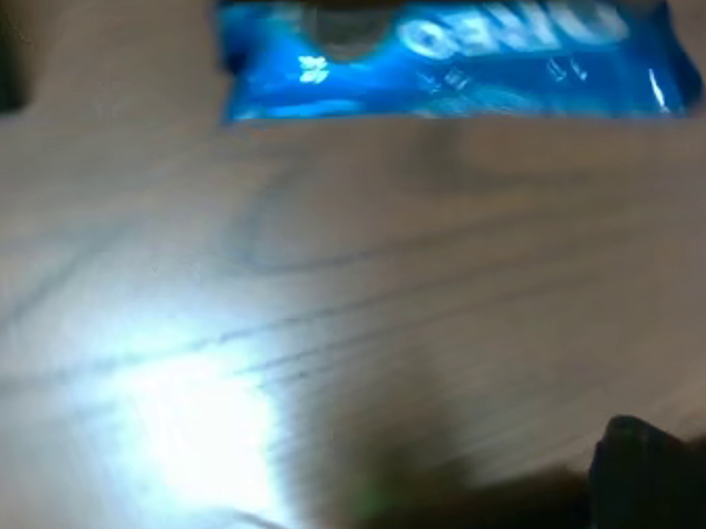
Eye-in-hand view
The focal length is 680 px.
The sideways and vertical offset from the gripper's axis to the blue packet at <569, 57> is 0.11 m to the right and 0.02 m up.
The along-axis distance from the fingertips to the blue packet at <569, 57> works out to 0.18 m.
